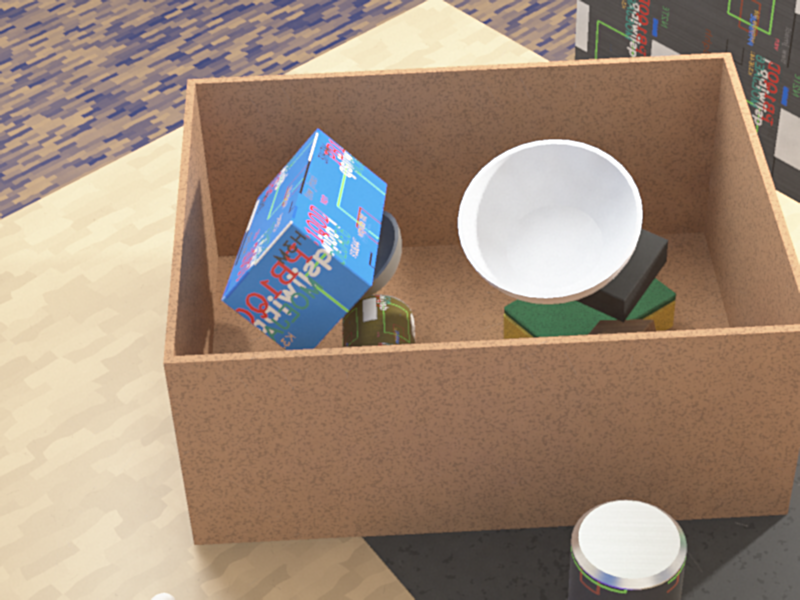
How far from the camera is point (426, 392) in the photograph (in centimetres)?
107.1

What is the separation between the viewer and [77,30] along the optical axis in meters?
3.24

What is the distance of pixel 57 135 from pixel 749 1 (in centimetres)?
164.0

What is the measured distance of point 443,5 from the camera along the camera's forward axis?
5.403 ft

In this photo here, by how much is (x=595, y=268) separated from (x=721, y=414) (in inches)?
5.36

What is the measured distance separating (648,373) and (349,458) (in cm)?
19.9

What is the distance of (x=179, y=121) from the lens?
301.7 centimetres

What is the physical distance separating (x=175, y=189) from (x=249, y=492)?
0.40m

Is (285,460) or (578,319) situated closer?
(285,460)

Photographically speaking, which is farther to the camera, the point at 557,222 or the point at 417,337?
the point at 417,337

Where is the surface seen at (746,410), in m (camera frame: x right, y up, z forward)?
(0.220, -0.070, 1.094)

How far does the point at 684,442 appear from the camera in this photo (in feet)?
3.65

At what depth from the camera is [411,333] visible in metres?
1.25

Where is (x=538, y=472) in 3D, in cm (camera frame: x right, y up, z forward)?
(9.0, -11.2, 112.5)

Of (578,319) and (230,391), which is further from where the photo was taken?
(578,319)

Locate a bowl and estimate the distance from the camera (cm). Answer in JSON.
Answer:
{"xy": [550, 221], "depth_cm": 118.7}

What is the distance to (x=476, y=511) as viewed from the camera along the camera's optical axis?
1148 millimetres

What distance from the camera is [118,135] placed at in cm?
299.2
